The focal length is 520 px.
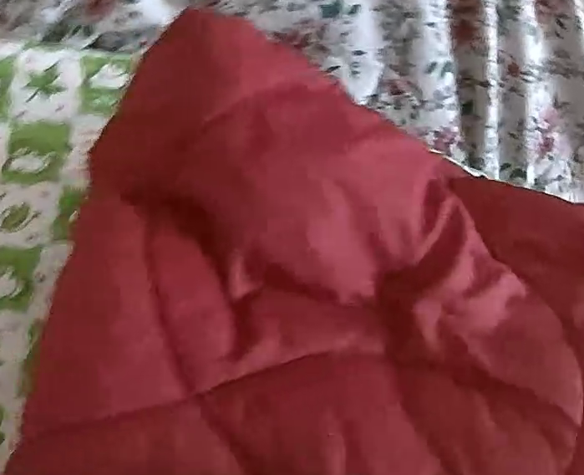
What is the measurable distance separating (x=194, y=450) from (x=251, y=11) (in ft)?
0.93

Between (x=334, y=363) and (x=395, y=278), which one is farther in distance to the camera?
(x=395, y=278)

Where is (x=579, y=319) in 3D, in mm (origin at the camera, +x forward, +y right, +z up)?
(210, 134, -29)

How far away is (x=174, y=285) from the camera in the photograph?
15.5 cm

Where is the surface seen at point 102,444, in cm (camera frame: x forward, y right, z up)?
(11.7, -4.8, -5.2)

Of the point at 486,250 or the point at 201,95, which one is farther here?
the point at 486,250

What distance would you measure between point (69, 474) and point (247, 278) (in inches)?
3.28

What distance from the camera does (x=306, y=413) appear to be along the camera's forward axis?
0.14 meters

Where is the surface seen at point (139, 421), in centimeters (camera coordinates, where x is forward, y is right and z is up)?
(12.4, -3.9, -4.8)

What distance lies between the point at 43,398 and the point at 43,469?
2.1cm

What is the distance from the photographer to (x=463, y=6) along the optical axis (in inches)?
13.19

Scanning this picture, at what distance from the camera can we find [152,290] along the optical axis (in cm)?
15.1

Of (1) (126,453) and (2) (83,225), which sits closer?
(1) (126,453)

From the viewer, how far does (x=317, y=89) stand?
203 millimetres

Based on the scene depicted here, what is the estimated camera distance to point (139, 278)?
15.2 cm

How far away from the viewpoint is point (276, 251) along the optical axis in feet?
0.56

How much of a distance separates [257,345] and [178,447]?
0.135 feet

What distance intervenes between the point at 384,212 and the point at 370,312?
3.7 cm

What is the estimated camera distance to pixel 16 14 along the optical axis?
0.941ft

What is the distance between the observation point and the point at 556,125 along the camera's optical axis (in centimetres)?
41.5

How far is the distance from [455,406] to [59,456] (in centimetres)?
12.4

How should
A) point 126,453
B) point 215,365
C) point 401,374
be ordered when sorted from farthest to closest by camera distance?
point 401,374 > point 215,365 > point 126,453

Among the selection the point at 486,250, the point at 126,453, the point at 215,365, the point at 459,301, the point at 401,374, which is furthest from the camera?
the point at 486,250
